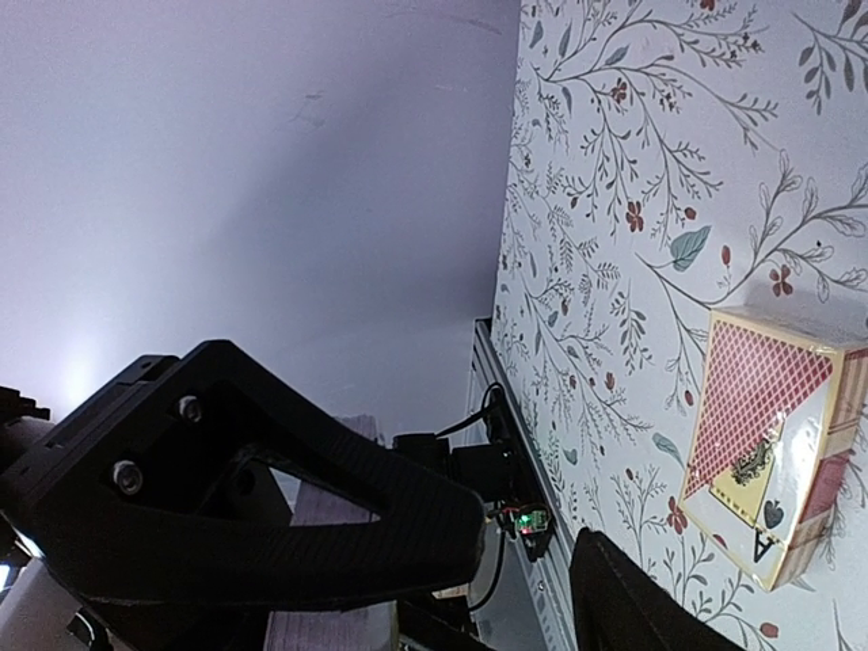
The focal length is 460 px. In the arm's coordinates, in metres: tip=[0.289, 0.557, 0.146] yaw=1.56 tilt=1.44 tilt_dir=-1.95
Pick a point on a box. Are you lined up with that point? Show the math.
Box: pixel (784, 383)
Where the gripper would land if lowered vertically: (803, 476)
Gap right in the image ≈ -0.013 m
Gap up in the image ≈ 0.028 m
Image right, in the arm's axes = (cos(yaw), sin(yaw)) = (cos(1.56), sin(1.56)) = (0.011, 1.000)
Image up, in the arm's axes = (-sin(yaw), cos(yaw)) = (-1.000, 0.011)
Move = gap right · image right + gap up · image up = -0.013 · (0.011, 1.000) + 0.028 · (-1.000, 0.011) = (-0.028, -0.013) m
Target = tip + move = (0.289, 0.557) + (-0.028, -0.013) = (0.261, 0.544) m
Length of the move = √((-0.028)² + (-0.013)²) = 0.031 m
Lined up (within 0.02 m)? 0.031 ≥ 0.02, so no
